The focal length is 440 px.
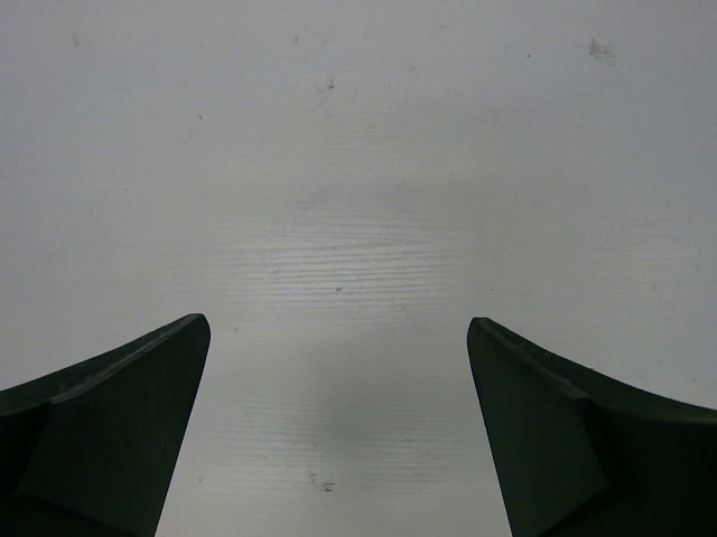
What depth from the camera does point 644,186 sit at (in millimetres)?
296

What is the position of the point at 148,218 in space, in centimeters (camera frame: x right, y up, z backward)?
(-14.2, 4.0, -30.1)

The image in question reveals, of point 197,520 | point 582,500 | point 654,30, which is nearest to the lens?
point 582,500

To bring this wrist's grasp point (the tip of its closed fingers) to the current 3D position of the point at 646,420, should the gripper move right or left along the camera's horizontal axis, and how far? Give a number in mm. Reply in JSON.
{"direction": "right", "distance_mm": 47}

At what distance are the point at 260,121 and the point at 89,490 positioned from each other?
0.270 metres

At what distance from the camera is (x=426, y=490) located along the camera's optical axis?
280mm

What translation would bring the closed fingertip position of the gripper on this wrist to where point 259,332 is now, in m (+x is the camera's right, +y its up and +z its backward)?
(-0.057, -0.021, -0.143)

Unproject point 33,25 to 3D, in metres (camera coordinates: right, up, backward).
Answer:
(-0.235, 0.184, -0.318)

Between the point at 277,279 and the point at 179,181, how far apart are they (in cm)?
9.8

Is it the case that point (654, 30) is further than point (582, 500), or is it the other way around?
point (654, 30)

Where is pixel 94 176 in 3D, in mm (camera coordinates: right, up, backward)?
(-182, 70, -305)

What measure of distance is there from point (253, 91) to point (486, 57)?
6.57 inches

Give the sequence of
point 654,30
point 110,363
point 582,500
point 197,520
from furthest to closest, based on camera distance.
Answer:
point 654,30 → point 197,520 → point 110,363 → point 582,500

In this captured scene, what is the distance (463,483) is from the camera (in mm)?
280

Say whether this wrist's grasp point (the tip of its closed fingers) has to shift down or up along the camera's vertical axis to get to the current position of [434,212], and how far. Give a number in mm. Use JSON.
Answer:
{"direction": "up", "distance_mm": 60}

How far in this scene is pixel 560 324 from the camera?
28.8 centimetres

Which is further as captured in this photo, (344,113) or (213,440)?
(344,113)

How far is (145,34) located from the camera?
315 mm

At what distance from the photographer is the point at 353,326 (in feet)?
0.955

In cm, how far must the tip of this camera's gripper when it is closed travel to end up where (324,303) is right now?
14.4

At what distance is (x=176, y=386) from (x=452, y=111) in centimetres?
26.2

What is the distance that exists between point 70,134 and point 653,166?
41.0 centimetres

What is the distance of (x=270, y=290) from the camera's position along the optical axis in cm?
29.5

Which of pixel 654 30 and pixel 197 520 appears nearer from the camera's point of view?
pixel 197 520

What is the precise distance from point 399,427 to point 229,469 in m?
0.114

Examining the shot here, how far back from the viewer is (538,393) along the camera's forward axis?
0.311ft

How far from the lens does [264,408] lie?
28.7cm
